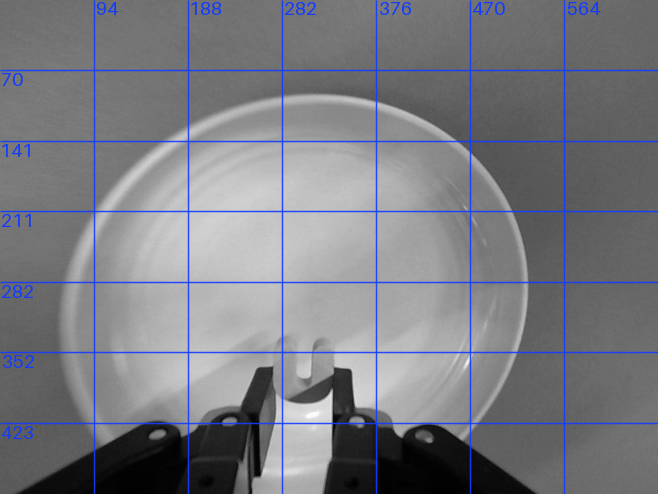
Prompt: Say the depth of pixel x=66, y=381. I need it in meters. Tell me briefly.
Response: About 0.181 metres.

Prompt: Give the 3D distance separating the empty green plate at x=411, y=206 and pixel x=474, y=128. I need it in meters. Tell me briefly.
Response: ~0.047 metres

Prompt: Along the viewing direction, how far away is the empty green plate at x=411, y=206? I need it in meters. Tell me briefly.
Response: Roughly 0.182 metres from the viewpoint.

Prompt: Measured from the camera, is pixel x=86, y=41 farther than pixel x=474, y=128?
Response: no

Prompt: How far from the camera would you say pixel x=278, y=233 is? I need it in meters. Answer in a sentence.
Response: I'd say 0.176 metres.

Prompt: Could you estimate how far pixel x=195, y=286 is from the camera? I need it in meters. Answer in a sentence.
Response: It's roughly 0.176 metres from the lens.

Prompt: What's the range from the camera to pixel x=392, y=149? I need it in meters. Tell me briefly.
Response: Depth: 0.167 metres.

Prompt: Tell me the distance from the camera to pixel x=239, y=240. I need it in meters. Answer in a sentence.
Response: The depth is 0.174 metres.

